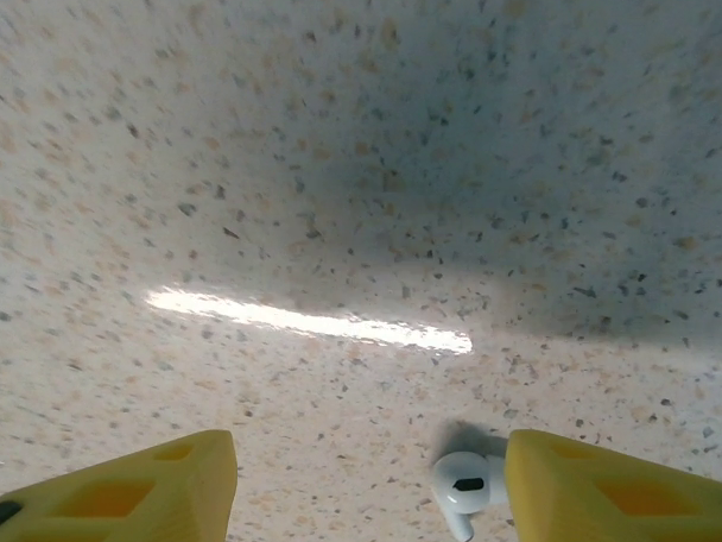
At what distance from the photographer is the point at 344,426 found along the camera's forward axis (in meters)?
0.13

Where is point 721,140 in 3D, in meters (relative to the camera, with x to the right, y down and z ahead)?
(0.072, -0.026, 0.093)

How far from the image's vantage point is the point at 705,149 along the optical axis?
9.3 cm

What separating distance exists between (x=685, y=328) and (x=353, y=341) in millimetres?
79

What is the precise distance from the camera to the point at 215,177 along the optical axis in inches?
4.33

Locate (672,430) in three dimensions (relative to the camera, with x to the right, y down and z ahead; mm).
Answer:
(80, 41, 118)

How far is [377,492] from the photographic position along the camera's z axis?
5.46 inches

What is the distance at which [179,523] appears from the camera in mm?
68

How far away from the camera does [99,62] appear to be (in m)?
0.10

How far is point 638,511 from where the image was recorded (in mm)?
71

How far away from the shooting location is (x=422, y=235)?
10.8 cm

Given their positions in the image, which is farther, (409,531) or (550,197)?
(409,531)

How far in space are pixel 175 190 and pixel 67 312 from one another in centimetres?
5.2

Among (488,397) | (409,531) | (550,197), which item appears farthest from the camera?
(409,531)

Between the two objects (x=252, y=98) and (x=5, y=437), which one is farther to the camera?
(x=5, y=437)

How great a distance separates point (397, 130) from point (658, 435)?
102 mm

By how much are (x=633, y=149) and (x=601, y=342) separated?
46 millimetres

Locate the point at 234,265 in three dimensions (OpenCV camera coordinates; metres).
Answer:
(-0.032, -0.001, 0.118)

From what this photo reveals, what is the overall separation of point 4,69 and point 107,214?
0.04 m

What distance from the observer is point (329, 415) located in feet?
0.43

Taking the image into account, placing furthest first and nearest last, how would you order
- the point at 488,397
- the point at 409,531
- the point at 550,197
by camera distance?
the point at 409,531, the point at 488,397, the point at 550,197

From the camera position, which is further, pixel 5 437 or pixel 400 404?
pixel 5 437

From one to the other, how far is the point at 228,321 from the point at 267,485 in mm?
58
